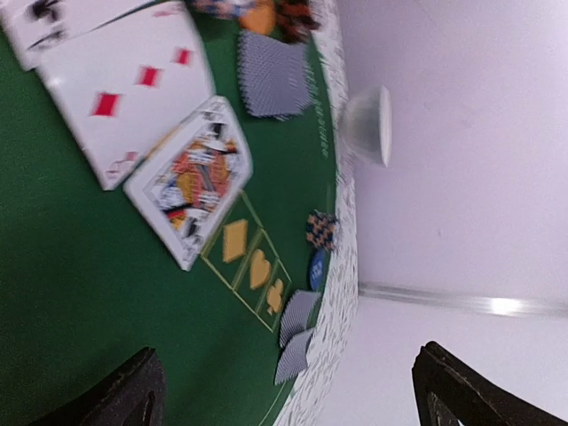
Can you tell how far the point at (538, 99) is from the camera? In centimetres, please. 36 centimetres
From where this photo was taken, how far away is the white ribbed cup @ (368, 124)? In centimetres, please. 37 centimetres
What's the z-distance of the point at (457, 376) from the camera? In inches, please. 3 inches
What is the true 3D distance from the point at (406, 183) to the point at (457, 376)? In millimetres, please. 538 millimetres
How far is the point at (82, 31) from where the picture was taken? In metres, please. 0.09 metres
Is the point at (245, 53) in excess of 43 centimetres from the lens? No
